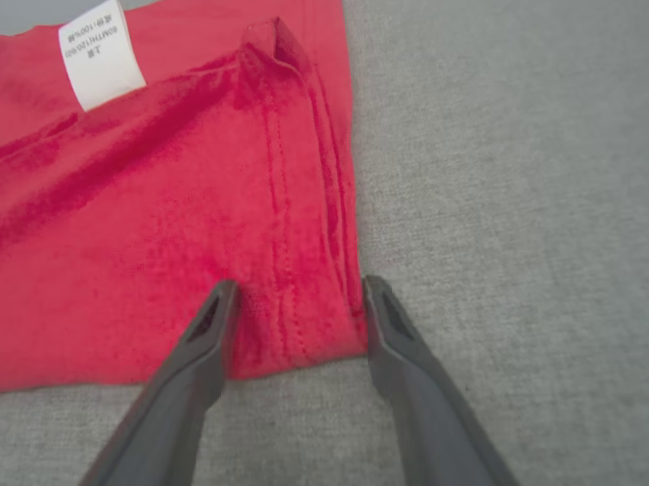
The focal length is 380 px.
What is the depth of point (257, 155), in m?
0.127
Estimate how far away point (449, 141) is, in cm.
11.3
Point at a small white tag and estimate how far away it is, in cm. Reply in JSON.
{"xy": [95, 40], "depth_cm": 13.1}
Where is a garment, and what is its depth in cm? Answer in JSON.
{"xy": [30, 234], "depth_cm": 14.2}
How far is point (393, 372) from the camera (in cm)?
7.8
